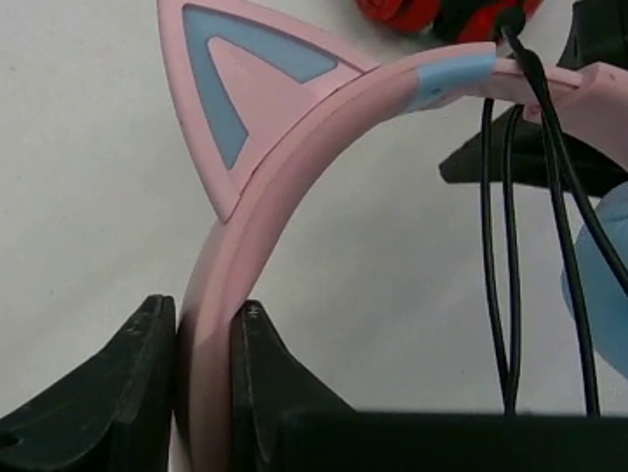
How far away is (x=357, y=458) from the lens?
34mm

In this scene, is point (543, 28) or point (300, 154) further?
point (543, 28)

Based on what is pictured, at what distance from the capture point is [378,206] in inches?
18.03

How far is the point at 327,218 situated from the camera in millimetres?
445

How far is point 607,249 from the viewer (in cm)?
19.4

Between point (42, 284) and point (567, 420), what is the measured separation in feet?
1.27

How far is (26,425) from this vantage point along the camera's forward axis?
77 millimetres

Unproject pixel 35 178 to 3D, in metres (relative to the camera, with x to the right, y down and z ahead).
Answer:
(-0.174, -0.036, 0.408)

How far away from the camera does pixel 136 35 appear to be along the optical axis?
470 mm

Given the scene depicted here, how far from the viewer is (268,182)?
0.14 meters

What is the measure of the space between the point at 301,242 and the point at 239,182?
0.970ft

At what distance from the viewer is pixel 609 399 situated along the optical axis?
0.44 m

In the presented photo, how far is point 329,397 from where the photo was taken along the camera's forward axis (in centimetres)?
9.2

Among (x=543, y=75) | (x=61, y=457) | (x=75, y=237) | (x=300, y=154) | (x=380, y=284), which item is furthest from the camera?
(x=380, y=284)

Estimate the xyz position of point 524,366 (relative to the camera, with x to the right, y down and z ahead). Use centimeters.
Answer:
(12.9, 8.1, 43.8)

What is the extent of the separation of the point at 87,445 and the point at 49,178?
37.4 centimetres

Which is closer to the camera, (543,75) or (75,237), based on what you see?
(543,75)

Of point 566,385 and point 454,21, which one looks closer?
point 566,385

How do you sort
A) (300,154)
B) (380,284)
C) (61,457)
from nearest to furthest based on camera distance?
(61,457), (300,154), (380,284)

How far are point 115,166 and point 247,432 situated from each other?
1.222 ft

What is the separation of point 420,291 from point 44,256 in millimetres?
233

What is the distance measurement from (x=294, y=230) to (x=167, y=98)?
0.13 m

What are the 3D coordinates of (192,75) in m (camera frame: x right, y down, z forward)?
(-0.026, -0.034, 0.143)
